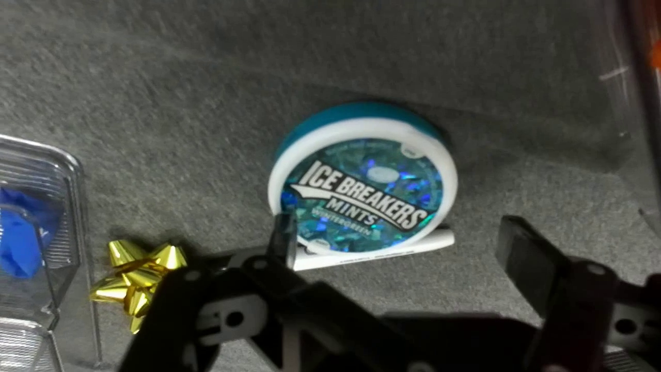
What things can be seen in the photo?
There is a round Ice Breakers mints container, a white pen-like stick, a shiny gold bow, a clear plastic container with something blue in it, and black gripper fingers on a grey surface.
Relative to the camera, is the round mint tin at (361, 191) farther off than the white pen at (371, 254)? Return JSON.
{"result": false}
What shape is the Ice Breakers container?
Round, like a disc
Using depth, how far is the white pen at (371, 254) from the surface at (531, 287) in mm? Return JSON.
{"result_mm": 73}
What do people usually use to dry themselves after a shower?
A towel
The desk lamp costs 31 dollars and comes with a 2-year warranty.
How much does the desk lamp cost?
The desk lamp costs 31 dollars.
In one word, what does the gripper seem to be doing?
Grasping
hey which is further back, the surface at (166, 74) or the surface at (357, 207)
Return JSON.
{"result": "surface at (357, 207)"}
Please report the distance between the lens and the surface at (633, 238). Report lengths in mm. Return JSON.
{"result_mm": 210}
